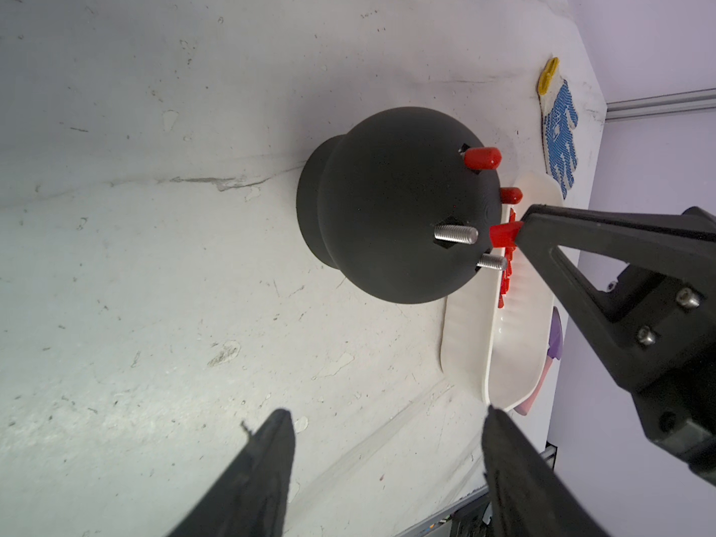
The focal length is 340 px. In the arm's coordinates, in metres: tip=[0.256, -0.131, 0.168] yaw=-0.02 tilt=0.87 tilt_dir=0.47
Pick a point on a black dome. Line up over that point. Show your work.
Black dome: at (378, 210)
Going straight down, the gripper lands at: (206, 310)
Error right in the image ≈ 0.054 m
Error up in the image ≈ 0.055 m
Image right, in the arm's axes = (cos(yaw), sin(yaw)) = (cos(-0.02), sin(-0.02)) = (1.000, -0.020)
Image up, in the arm's axes = (-sin(yaw), cos(yaw)) = (0.020, 1.000)
Move = error right · image right + error up · image up = 0.054 · (1.000, -0.020) + 0.055 · (0.020, 1.000) = (0.055, 0.054) m
New position = tip + move = (0.256, -0.131) + (0.055, 0.054) = (0.311, -0.077) m
Distance to move = √(0.055² + 0.054²) = 0.077 m
Already lined up (within 0.02 m)? 0.077 ≥ 0.02, so no
